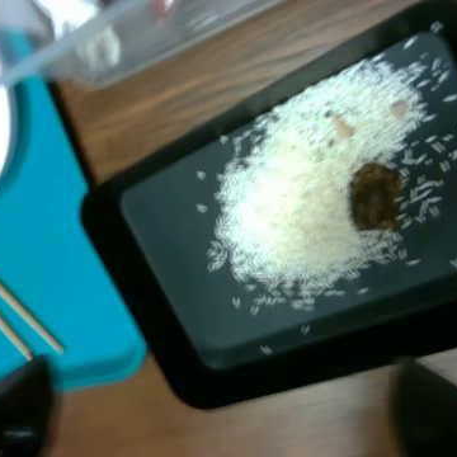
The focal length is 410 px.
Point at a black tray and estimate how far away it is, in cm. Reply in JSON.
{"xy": [235, 356], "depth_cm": 33.3}
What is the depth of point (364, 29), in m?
0.246
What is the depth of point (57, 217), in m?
0.347
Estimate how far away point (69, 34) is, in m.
0.194
